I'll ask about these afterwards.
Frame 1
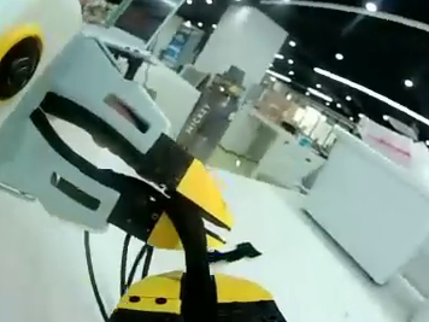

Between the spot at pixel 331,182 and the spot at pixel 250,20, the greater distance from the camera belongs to the spot at pixel 250,20.
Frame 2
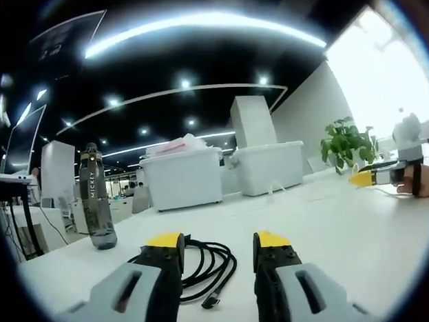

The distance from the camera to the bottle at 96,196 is 20.7 cm.
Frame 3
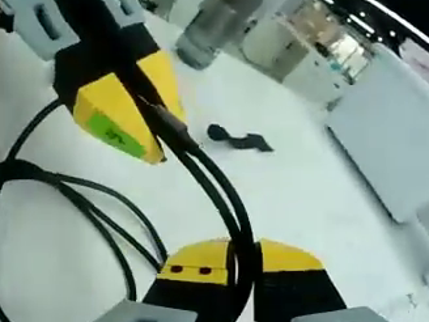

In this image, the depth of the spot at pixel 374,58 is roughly 59.6 cm.
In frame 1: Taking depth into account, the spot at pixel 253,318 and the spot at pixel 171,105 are 213.6 cm apart.
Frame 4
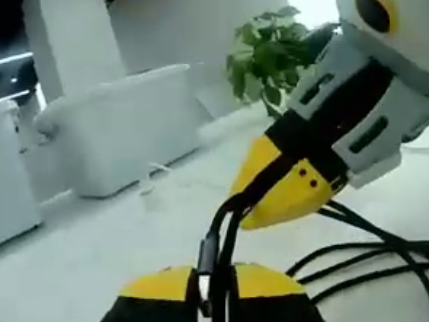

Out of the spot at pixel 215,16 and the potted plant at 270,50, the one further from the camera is the spot at pixel 215,16.
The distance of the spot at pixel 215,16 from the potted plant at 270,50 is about 239.8 cm.
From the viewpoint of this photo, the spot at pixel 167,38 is 350.1 cm away.
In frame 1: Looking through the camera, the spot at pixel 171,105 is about 210.7 cm away.
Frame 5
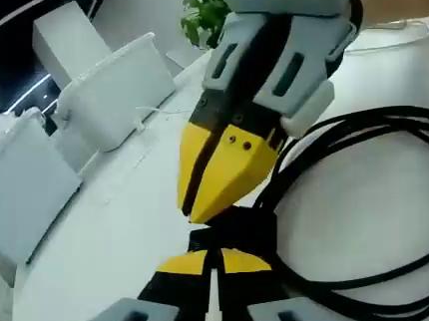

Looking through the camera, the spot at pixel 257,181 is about 10.2 cm away.
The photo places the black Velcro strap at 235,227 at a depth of 12.4 cm.
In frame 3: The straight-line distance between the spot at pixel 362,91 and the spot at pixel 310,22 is 371.4 cm.
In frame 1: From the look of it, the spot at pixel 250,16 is 444.8 cm from the camera.
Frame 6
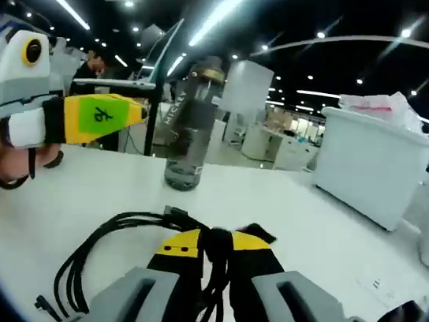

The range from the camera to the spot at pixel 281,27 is 236.8 cm.
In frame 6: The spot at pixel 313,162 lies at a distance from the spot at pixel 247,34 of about 334.9 cm.
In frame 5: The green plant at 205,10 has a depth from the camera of 64.0 cm.
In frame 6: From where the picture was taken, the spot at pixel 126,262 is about 13.1 cm away.
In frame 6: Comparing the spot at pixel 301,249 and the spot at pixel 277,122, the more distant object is the spot at pixel 277,122.
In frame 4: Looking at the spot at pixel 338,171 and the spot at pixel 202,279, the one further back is the spot at pixel 338,171.
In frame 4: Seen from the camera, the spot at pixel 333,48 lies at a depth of 17.9 cm.
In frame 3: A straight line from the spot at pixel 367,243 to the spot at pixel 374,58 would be 48.7 cm long.
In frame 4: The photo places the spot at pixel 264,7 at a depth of 253.1 cm.
